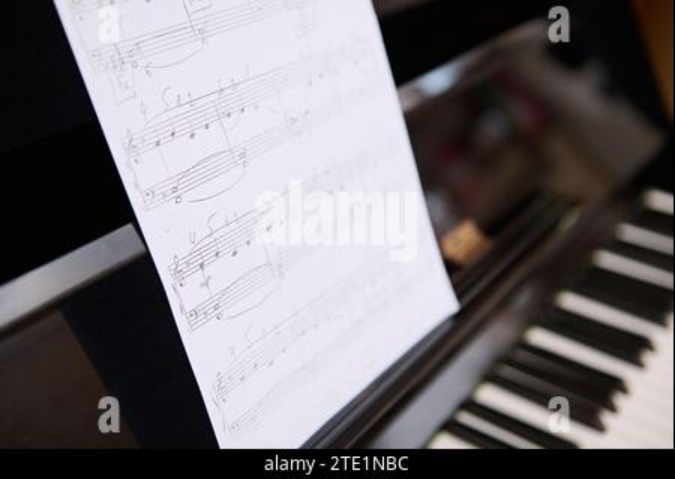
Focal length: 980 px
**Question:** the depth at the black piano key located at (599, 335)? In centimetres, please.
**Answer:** 72.2cm

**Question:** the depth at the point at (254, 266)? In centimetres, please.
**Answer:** 53.6cm

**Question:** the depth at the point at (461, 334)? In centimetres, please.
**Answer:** 66.8cm

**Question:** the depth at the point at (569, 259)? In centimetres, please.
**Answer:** 74.6cm

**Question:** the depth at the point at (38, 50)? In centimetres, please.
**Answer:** 50.1cm

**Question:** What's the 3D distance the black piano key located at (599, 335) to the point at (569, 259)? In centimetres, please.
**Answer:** 6.3cm

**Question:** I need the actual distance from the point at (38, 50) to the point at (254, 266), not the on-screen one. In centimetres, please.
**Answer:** 15.9cm

